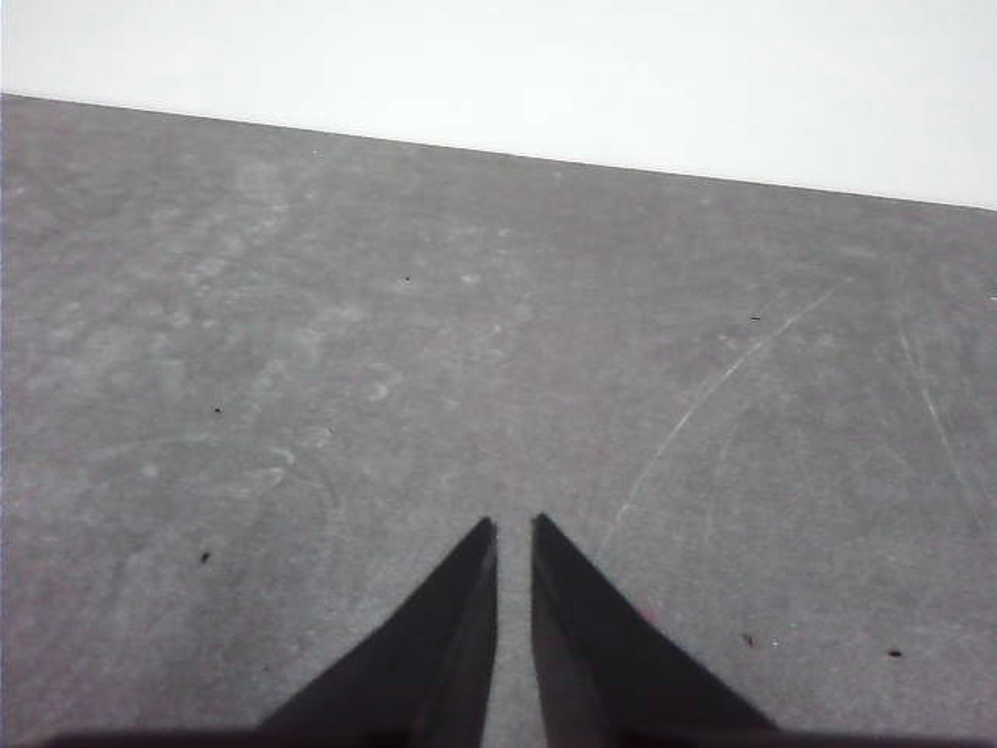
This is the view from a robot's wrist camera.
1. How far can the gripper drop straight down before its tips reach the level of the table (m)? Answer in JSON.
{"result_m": 0.115}
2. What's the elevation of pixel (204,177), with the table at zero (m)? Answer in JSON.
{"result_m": 0.000}
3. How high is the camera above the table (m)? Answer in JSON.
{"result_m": 0.208}
